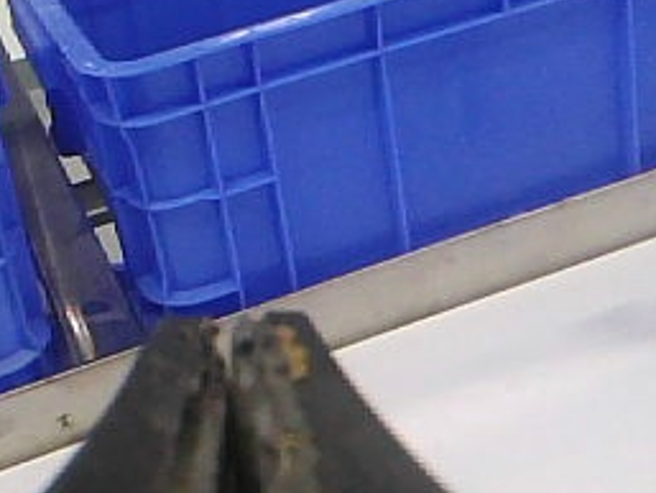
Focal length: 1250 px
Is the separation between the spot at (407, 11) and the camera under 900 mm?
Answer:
yes
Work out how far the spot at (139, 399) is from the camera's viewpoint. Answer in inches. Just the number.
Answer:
4.1
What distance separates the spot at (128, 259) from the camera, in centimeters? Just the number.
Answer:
65.9
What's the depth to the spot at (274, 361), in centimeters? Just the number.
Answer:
11.1
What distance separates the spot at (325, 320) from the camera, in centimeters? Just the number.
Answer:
65.9
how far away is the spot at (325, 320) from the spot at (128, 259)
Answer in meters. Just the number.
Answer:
0.108
